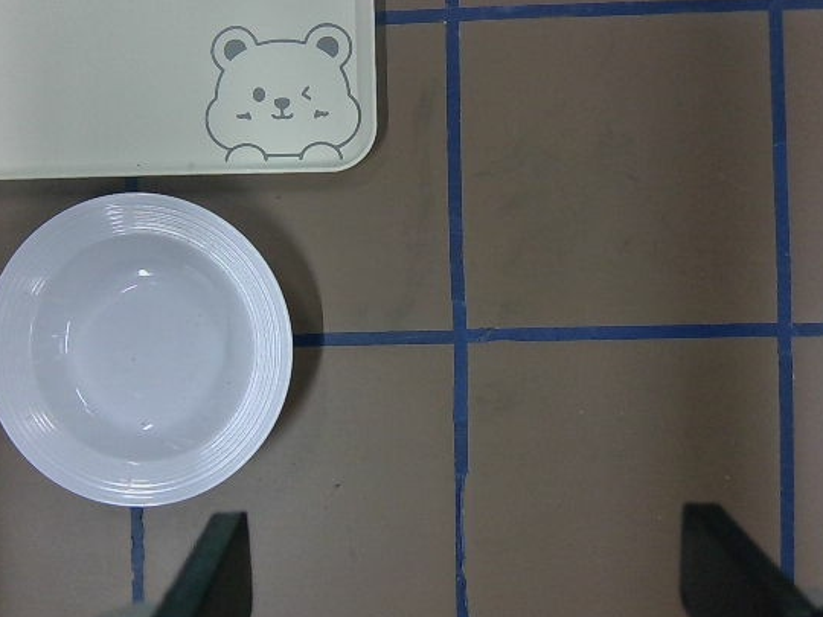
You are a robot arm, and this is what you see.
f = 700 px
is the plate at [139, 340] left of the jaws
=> yep
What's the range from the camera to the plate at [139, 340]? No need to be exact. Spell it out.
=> fifty-two centimetres
